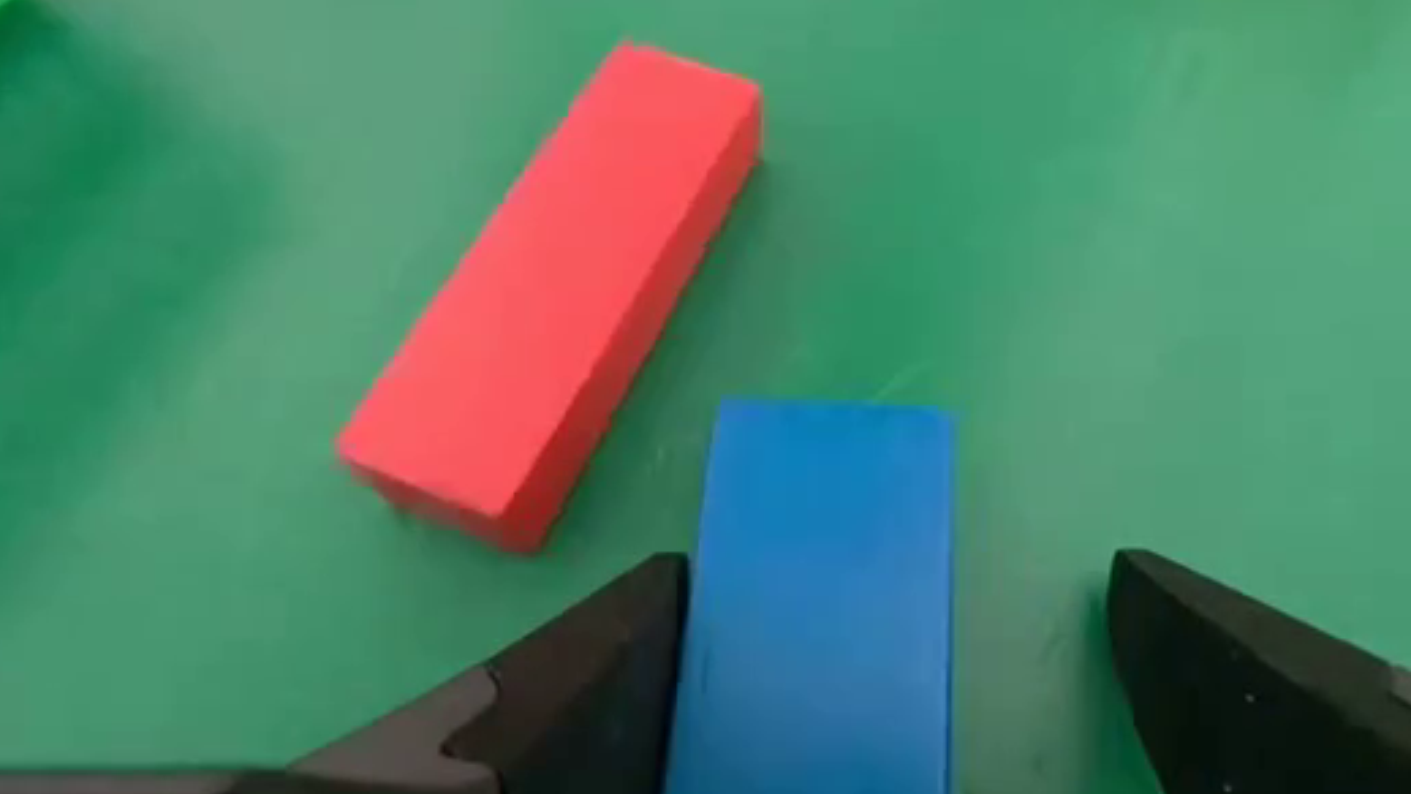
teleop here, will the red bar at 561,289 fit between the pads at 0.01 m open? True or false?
False.
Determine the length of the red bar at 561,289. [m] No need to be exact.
0.07 m.
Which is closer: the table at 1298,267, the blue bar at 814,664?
The blue bar.
